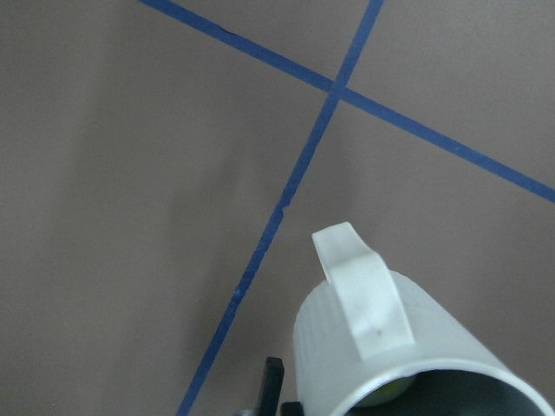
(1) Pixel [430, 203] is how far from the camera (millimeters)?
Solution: about 333 millimeters
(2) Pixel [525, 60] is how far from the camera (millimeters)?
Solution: about 314 millimeters
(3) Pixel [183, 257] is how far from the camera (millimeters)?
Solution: about 334 millimeters
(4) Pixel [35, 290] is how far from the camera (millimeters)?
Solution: about 336 millimeters
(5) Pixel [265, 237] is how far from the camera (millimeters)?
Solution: about 334 millimeters
